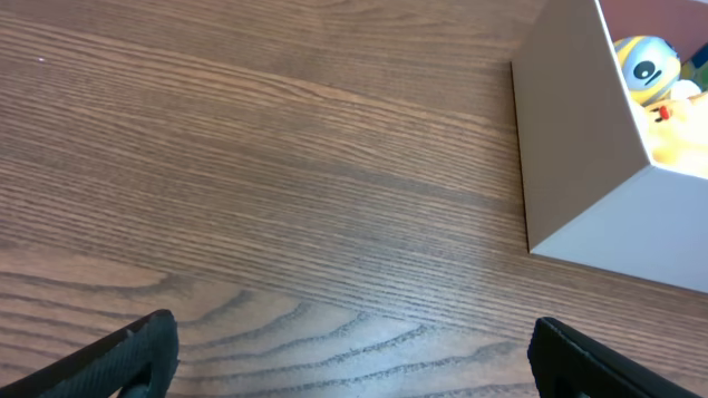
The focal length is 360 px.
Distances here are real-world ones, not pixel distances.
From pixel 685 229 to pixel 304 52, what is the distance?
26.5 centimetres

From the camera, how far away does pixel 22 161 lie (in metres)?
0.206

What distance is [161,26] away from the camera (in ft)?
0.926

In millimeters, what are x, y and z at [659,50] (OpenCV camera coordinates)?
(219, -106, 256)

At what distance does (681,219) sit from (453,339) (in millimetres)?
120

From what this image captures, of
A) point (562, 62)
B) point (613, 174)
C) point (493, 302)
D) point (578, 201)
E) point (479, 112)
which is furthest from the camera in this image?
point (479, 112)

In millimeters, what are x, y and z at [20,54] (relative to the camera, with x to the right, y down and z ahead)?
(-228, -99, 247)

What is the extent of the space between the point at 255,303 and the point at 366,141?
5.05 inches

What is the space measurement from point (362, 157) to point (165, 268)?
5.24 inches

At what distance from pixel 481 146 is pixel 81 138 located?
0.261m

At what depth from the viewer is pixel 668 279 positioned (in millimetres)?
217

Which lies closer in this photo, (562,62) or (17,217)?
(17,217)

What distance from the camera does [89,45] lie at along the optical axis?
10.26 inches

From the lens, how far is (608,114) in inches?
6.69

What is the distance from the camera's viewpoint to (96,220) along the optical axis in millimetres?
194

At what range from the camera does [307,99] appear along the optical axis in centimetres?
26.2

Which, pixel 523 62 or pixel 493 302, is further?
pixel 523 62

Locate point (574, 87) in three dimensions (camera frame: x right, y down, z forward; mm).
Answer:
(127, -64, 206)

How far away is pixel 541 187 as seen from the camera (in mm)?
222

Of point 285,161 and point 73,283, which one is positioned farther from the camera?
point 285,161

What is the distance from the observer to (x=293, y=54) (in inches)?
11.29

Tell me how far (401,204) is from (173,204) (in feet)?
0.440

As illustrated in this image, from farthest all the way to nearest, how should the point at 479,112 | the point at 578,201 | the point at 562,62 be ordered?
1. the point at 479,112
2. the point at 562,62
3. the point at 578,201
